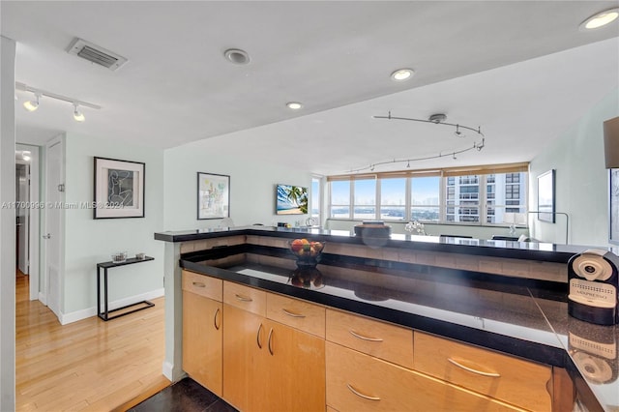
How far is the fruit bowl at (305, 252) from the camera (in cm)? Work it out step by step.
Opposite edges: (290, 247), (324, 247)
True span ≈ 23.5 cm
Span in pixels = 324 - 290 = 34 px
Focal length ≈ 260 px
Distance = focal length · true span / span in pixels = 260 · 23.5 / 34 = 179.7 cm
